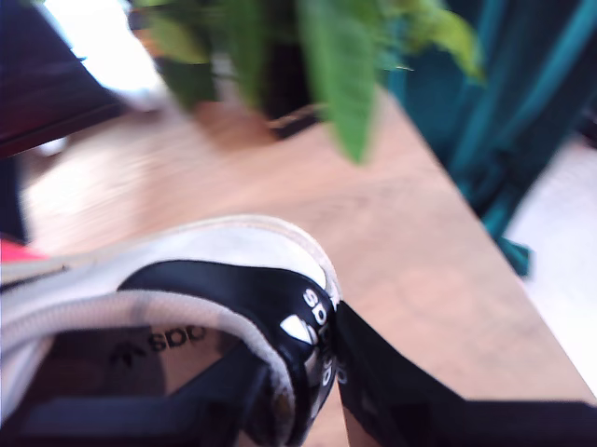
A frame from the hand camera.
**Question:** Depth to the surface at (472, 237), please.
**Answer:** around 42.9 centimetres

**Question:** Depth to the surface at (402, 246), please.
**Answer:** around 43.6 centimetres

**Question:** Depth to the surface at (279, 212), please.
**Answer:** around 46.9 centimetres

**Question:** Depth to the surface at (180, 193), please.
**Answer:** around 49.5 centimetres

